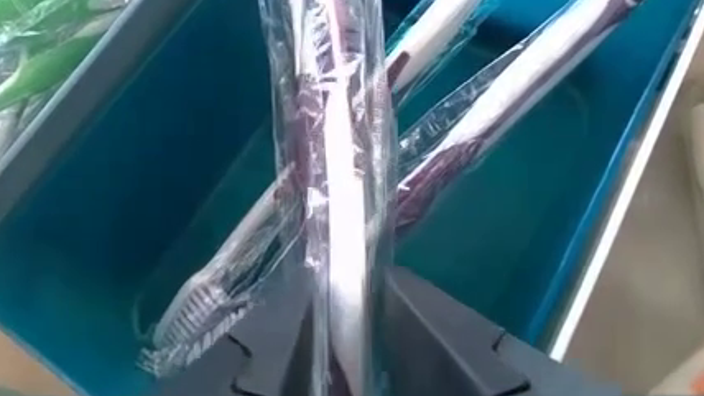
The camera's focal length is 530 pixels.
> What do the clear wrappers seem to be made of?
Thin transparent plastic
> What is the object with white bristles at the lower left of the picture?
It is a toothbrush in a clear wrapper.
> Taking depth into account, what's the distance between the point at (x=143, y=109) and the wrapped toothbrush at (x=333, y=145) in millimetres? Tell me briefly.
About 72 millimetres, straight-line.
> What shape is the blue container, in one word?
Rectangular
